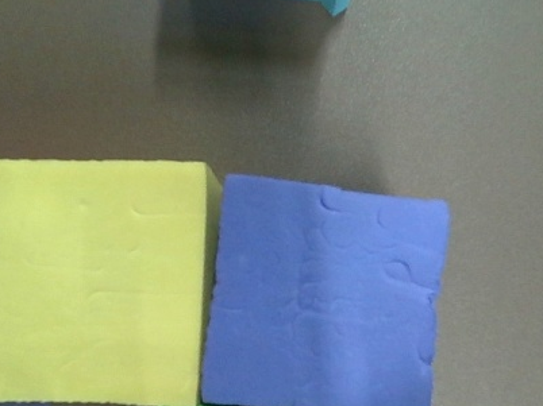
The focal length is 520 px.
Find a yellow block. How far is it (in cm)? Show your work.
Location: (93, 271)
Opposite edges: (88, 401), (96, 162)
Size in pixels = √((96 − 88)² + (401 − 162)²) = 239 px
Physical size ≈ 6.0 cm
Depth = focal length × physical size ÷ size in pixels = 520 × 6.0 ÷ 239 = 13.1 cm
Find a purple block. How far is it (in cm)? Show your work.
Location: (324, 319)
Opposite edges: (215, 288), (434, 311)
Size in pixels = √((434 − 215)² + (311 − 288)²) = 220 px
Physical size ≈ 5.6 cm
Depth = focal length × physical size ÷ size in pixels = 520 × 5.6 ÷ 220 = 13.2 cm
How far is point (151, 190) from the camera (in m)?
0.133
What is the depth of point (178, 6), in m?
0.196
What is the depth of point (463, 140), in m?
0.195
